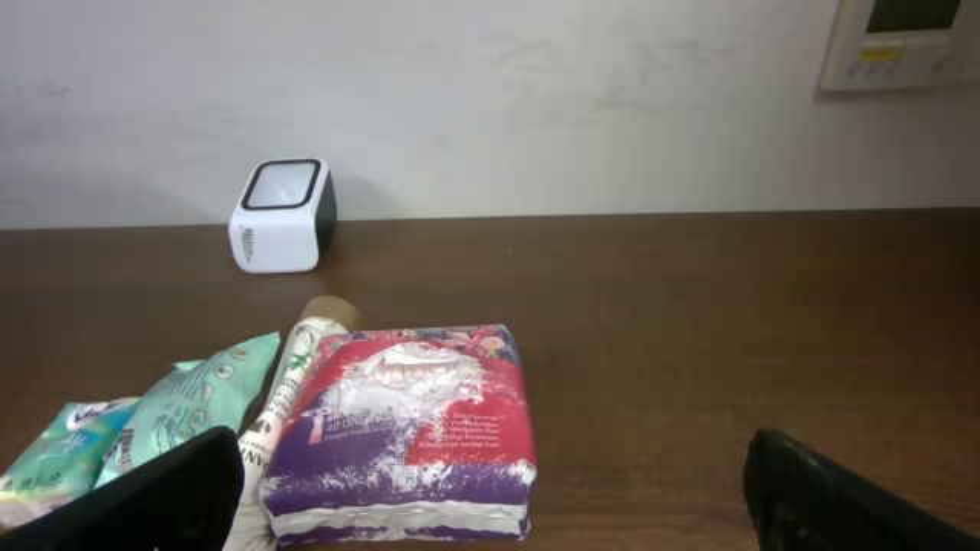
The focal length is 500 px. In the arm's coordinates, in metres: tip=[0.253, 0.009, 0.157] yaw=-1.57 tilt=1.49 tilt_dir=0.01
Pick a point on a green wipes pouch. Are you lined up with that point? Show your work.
Green wipes pouch: pixel (199, 398)
Where the gripper would land if lowered straight down: below the image
Error right in the image: about -0.179 m
Error up in the image: about 0.152 m
Image right, in the arm's axes = (cos(yaw), sin(yaw)) = (cos(-1.57), sin(-1.57)) = (0.001, -1.000)
Image up, in the arm's axes = (-sin(yaw), cos(yaw)) = (1.000, 0.001)
Move = error right * image right + error up * image up = -0.179 * (0.001, -1.000) + 0.152 * (1.000, 0.001) = (0.152, 0.179) m
Goal = tip + move = (0.253, 0.009) + (0.152, 0.179) = (0.405, 0.188) m
Distance to move = sqrt(0.152^2 + 0.179^2) = 0.235 m
Lined up (within 0.02 m)? 0.235 >= 0.02, so no
